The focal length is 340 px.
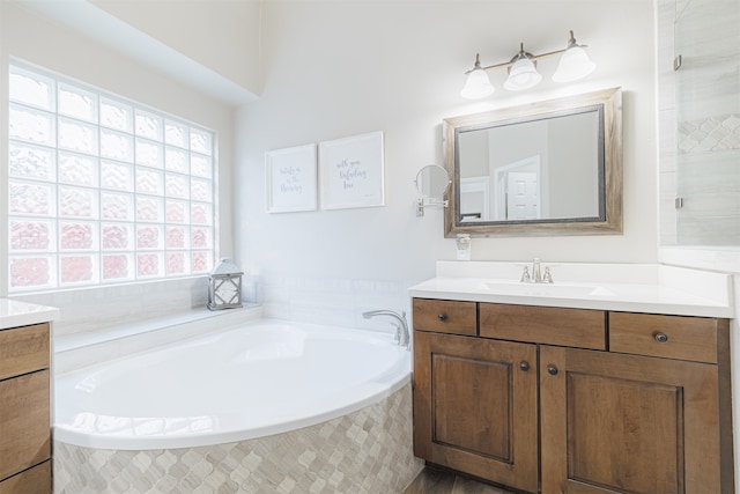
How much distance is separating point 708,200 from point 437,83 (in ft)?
4.67

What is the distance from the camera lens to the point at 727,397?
1.11 metres

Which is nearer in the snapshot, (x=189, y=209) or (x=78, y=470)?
(x=78, y=470)

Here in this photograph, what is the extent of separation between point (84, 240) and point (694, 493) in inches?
118

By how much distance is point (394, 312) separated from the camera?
1.99 m

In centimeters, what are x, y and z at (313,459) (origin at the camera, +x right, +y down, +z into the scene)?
(-19, 74, 119)

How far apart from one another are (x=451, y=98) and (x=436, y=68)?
0.72 ft

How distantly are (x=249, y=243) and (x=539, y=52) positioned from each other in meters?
2.35

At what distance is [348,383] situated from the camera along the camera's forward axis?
201 centimetres

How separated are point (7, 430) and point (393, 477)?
54.4 inches

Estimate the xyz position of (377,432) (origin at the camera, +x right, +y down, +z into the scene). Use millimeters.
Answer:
(30, 746, 1382)

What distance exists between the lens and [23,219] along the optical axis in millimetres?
1771

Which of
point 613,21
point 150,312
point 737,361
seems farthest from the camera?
point 150,312

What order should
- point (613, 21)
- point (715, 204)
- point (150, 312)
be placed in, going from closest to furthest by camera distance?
point (715, 204)
point (613, 21)
point (150, 312)

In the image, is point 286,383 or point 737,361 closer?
point 737,361

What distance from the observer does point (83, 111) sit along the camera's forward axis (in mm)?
2006

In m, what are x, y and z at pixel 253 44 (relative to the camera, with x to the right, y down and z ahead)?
(-0.89, -1.55, 2.63)

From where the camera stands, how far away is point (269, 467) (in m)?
1.12

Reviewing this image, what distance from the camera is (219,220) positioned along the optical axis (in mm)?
2777

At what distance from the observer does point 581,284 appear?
1.70 metres

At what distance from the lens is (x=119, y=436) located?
3.51 ft

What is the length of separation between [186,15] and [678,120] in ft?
9.00

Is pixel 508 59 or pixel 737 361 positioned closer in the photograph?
pixel 737 361
